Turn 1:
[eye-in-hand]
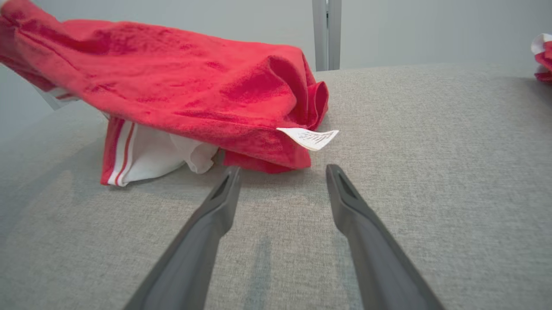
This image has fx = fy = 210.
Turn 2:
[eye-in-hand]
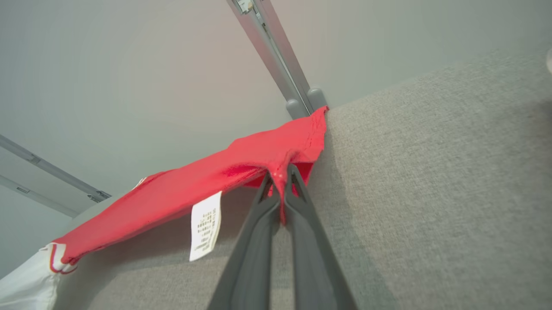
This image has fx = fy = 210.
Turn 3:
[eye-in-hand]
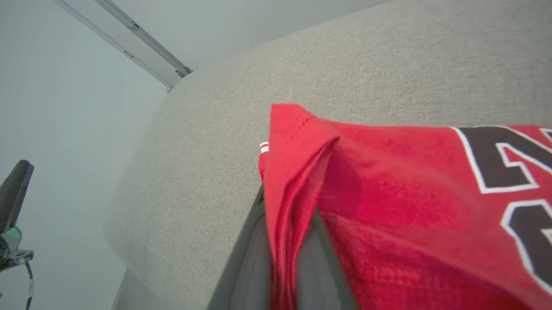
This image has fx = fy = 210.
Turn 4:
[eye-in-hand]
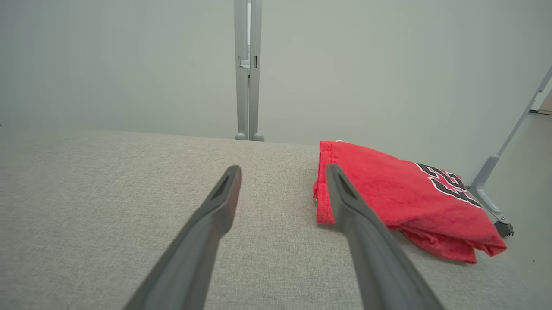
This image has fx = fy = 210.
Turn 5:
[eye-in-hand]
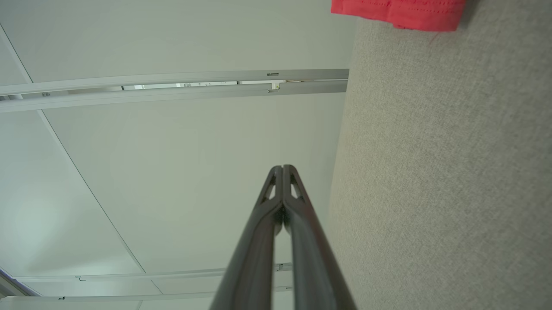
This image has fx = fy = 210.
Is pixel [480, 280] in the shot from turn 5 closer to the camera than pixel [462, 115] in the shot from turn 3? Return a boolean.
True
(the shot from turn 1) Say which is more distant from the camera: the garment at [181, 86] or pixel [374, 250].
The garment at [181, 86]
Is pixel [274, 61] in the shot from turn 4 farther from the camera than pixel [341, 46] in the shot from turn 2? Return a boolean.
True
